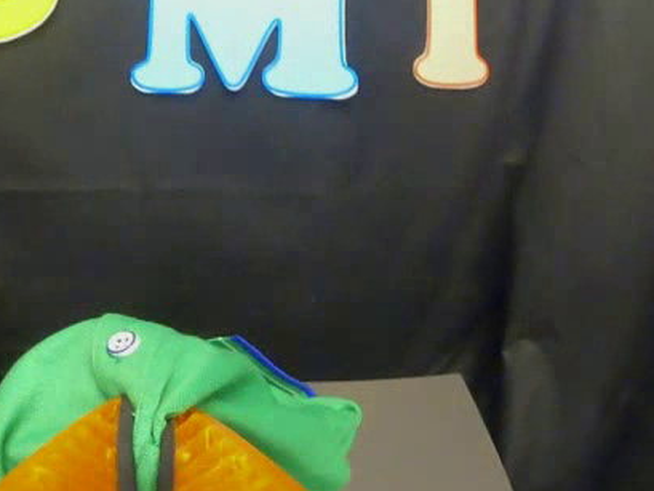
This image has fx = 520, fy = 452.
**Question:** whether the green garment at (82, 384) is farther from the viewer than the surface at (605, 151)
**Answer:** no

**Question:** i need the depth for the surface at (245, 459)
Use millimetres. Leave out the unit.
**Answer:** 112

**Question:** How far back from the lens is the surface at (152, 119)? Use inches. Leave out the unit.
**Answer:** 30.0

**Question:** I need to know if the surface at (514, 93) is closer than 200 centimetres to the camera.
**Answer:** yes

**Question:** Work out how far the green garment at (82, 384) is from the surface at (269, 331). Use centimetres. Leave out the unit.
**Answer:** 90.0

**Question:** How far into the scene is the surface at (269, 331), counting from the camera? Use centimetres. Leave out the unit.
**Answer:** 102.9

